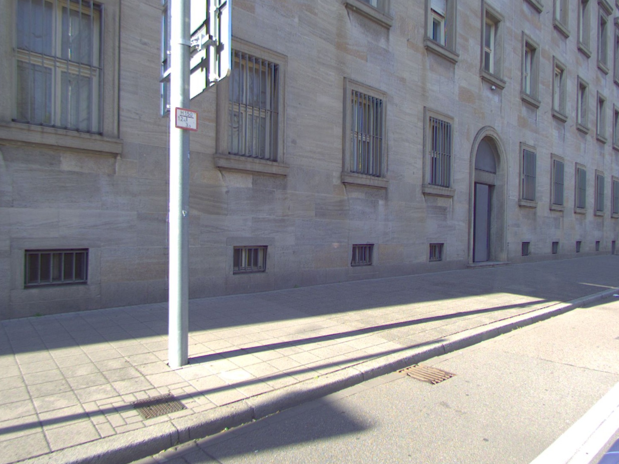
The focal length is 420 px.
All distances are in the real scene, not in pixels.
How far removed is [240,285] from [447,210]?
7.58 meters

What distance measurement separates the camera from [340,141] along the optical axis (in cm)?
977

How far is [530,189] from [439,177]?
6040 mm

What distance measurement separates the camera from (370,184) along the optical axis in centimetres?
1041

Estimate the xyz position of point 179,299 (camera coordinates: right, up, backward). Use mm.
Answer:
(-2236, -1106, -7067)

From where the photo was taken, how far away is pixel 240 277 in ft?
26.1

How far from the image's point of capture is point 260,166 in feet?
26.7

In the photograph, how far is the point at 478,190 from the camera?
14.7 m

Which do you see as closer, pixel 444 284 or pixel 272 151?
pixel 272 151

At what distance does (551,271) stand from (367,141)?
799 cm

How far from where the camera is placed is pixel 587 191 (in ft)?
70.8

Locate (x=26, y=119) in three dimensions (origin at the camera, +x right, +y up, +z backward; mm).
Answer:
(-3958, 1513, -5703)

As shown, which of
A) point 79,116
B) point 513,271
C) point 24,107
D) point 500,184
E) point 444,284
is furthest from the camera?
point 500,184

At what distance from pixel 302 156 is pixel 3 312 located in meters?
5.87

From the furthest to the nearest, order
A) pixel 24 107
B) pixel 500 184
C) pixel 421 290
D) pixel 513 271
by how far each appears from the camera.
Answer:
pixel 500 184 → pixel 513 271 → pixel 421 290 → pixel 24 107

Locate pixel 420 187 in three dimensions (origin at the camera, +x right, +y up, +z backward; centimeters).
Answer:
(316, 124, -1195)

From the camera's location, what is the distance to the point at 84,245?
616 cm

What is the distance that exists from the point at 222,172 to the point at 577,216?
19970 mm

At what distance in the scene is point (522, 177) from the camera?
54.1 ft

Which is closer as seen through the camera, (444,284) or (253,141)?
(253,141)

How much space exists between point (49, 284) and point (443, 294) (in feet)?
23.2

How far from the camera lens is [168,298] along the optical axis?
275 inches

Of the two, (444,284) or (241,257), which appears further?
(444,284)
